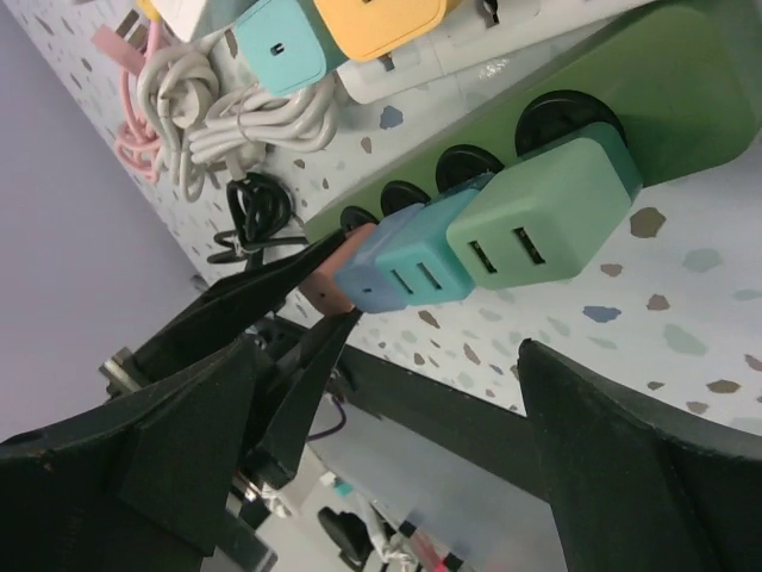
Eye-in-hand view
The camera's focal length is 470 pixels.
Which of the small pink rounded plastic block near x=318, y=288 or the pale green block-shaped plug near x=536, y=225 would a right-to-left scan of the image pass over second?
Answer:
The small pink rounded plastic block.
Suppose the planner flips the frame vertically. Which side, right or left, holds the pale green block-shaped plug?
Answer:
Right.
If depth keying removed only the more distant of the small pink rounded plastic block near x=318, y=288 and the pale green block-shaped plug, would the pale green block-shaped plug stay in the picture?
Answer:
Yes.
Suppose a depth sensor read the small pink rounded plastic block near x=318, y=288 as exactly as far away as the pale green block-shaped plug, and the reading for the pale green block-shaped plug was accurate. Was the reading for the small pink rounded plastic block near x=318, y=288 too high or too low?
Answer:
Too low.
A vertical line starts at the photo's centre and slides sideways. To reach a side edge without ever crossing the green power strip, which way should it slide, left or right?
Answer:
Left.
Suppose wrapping paper unrolled sideways across the frame reached the small pink rounded plastic block near x=318, y=288 first and the green power strip second. Which edge, left or right, did it start at?
Answer:
Left.
